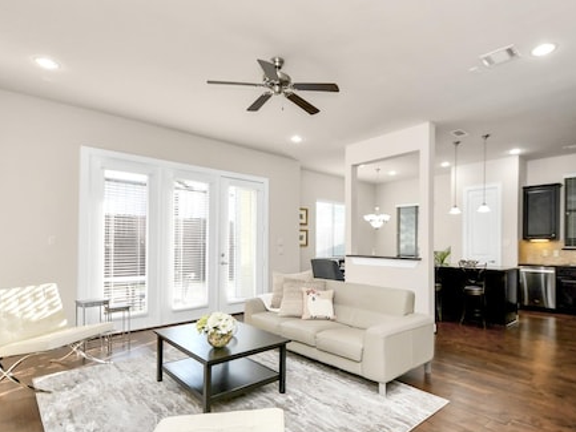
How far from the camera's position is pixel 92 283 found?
4.85m

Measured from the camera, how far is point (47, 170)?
467 cm

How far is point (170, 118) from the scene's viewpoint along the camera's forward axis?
5.14m

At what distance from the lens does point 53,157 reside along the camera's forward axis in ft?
15.5

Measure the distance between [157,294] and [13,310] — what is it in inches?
75.1

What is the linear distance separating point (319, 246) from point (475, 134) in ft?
13.7

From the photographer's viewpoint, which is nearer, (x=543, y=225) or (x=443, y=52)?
(x=443, y=52)

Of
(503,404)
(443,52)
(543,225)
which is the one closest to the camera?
(503,404)

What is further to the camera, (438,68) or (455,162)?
(455,162)

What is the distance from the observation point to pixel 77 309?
4721 mm

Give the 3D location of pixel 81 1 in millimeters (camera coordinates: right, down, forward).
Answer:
(-1377, -1458, 2773)

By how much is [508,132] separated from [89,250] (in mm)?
6040

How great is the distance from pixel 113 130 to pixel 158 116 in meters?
0.63

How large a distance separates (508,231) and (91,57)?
22.1 ft

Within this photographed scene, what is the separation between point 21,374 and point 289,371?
2.46m

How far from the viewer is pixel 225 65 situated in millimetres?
3499

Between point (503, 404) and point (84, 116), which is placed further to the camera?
point (84, 116)

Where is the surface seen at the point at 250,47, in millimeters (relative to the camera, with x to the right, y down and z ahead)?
(-274, -1409, 3146)

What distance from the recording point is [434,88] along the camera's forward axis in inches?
144

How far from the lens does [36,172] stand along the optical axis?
4.61 metres

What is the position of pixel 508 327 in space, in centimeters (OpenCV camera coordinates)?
(328, 166, 463)

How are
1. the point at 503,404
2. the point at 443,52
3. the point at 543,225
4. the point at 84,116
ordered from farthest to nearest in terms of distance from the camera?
the point at 543,225
the point at 84,116
the point at 443,52
the point at 503,404

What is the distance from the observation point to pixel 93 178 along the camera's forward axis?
16.3 ft
